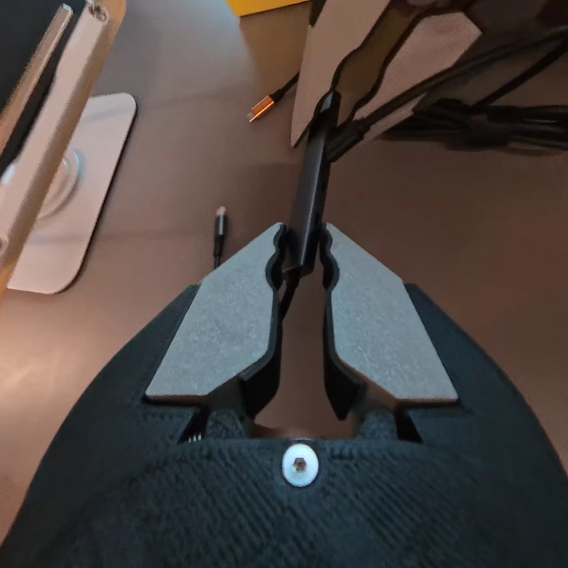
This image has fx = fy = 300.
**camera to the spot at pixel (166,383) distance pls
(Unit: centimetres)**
7.1 cm.

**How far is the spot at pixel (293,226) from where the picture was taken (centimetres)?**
14.7 cm.

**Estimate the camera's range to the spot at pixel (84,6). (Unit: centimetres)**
22.7 cm.

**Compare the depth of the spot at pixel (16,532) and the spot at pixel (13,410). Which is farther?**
The spot at pixel (13,410).

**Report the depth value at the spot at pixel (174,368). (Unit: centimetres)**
7.4 cm.

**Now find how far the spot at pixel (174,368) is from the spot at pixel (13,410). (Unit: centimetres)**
30.5 cm.

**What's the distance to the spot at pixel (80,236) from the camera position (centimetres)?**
30.3 cm.

